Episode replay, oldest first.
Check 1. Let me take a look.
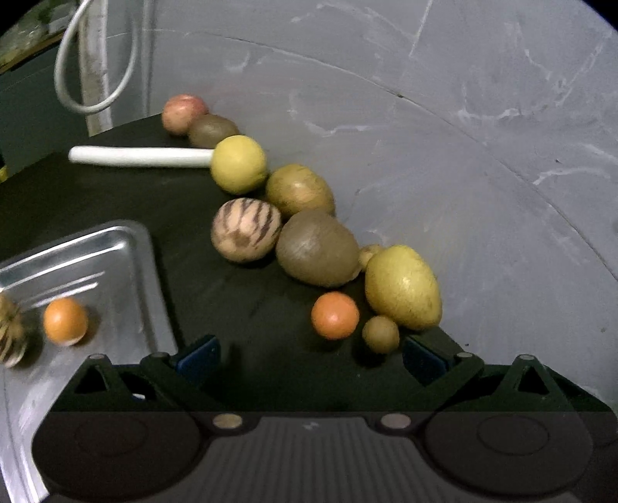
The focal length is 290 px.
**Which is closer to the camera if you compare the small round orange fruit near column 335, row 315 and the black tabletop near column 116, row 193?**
small round orange fruit

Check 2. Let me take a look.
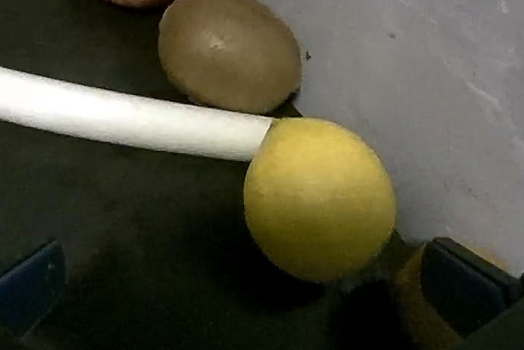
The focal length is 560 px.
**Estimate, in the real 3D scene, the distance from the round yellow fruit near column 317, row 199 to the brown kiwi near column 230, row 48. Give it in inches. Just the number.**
2.9

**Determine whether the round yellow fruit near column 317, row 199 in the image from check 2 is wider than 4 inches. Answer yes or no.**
no

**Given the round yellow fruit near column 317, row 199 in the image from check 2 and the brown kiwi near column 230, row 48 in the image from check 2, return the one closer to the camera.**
round yellow fruit

